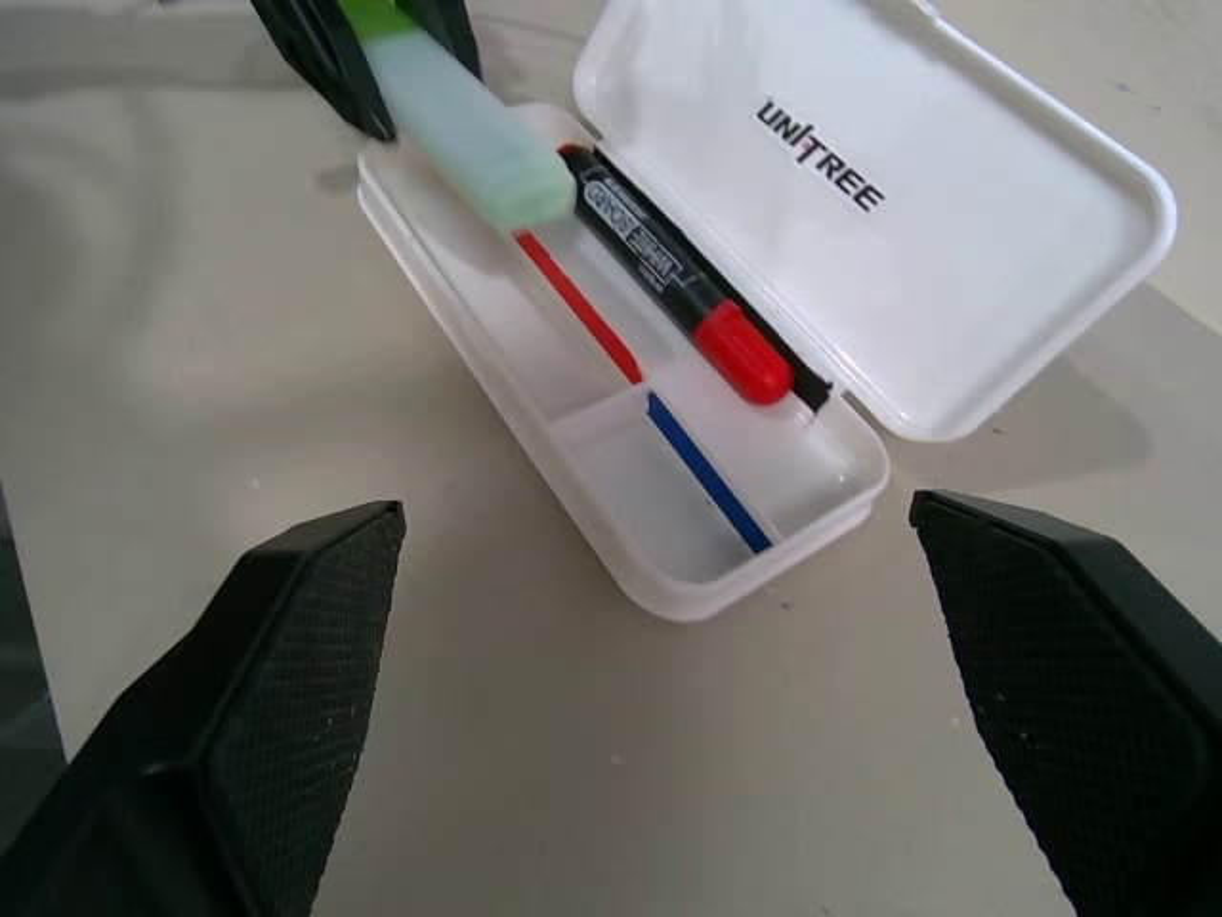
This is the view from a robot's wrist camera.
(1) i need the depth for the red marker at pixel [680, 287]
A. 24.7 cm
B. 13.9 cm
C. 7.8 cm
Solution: A.
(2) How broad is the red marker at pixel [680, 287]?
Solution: 1.7 cm.
